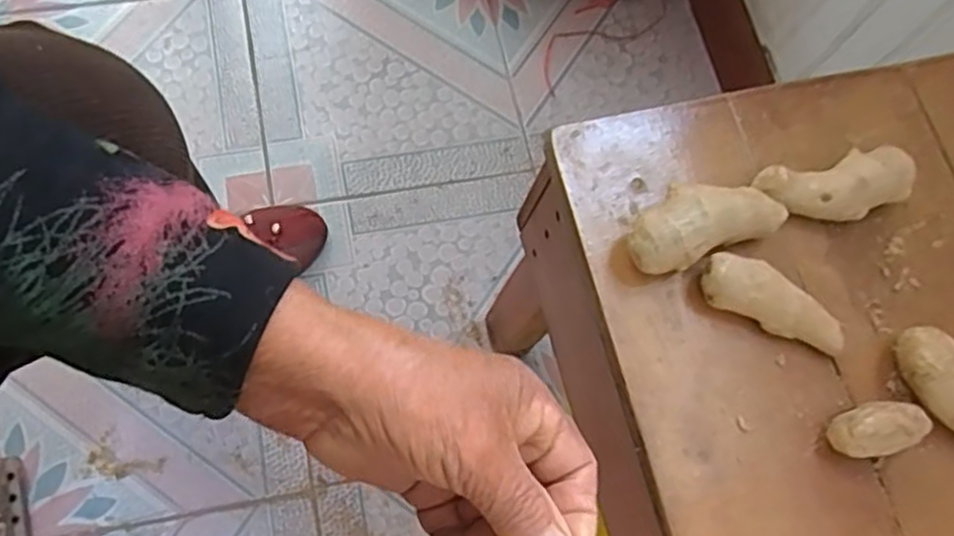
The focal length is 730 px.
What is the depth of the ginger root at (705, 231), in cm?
39.1
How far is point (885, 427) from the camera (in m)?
0.354
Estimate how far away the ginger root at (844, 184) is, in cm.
40.7
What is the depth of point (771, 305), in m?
0.369
